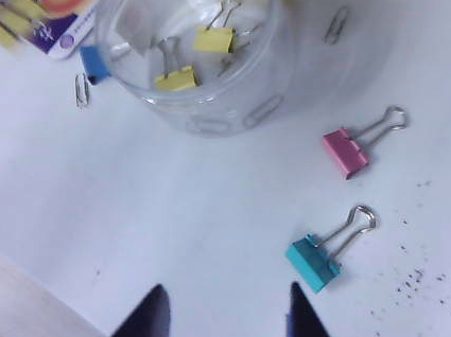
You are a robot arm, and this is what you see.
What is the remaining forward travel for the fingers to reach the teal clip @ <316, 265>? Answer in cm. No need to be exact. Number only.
10

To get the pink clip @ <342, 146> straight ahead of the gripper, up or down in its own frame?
down

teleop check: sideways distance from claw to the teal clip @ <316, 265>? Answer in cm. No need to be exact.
right by 3

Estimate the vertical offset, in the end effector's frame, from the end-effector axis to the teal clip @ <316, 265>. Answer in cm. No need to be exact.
down by 12

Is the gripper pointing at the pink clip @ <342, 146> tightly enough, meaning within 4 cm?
no

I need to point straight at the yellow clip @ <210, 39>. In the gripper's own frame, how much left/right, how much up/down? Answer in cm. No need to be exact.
left by 4; down by 4

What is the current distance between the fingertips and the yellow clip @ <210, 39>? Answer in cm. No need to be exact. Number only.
22

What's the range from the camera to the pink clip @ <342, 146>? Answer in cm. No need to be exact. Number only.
27

